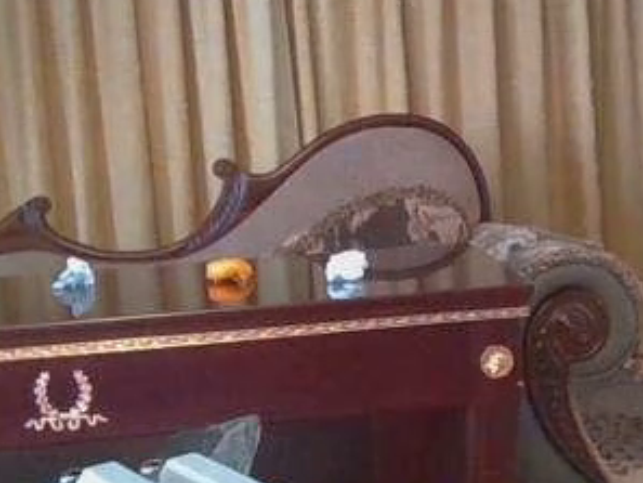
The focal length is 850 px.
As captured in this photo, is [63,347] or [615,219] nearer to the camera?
[63,347]

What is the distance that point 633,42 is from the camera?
3181 millimetres

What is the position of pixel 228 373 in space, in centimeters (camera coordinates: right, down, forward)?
(-11.2, 16.3, 106.9)

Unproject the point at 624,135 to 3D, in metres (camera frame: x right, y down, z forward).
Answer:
(1.192, -0.418, 3.220)

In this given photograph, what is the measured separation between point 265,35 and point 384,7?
457mm

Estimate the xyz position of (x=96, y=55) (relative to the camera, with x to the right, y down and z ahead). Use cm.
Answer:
(-78.8, -66.2, 311.2)

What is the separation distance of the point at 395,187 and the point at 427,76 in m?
0.90

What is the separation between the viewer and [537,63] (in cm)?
316.7

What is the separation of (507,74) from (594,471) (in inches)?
69.42

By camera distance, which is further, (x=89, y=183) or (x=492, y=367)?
(x=89, y=183)

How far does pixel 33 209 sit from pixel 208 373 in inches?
68.43

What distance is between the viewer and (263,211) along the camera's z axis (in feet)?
8.69

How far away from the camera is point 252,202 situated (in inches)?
105.08

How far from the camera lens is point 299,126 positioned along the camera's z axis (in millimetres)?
3171

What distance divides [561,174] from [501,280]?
223.8cm

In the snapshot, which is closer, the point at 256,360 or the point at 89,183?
the point at 256,360

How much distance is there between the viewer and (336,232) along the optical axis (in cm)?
239.2

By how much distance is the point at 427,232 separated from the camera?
7.697 feet

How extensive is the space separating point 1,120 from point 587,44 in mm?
2155

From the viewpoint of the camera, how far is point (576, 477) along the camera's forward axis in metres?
1.85

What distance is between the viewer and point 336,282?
1.17 metres
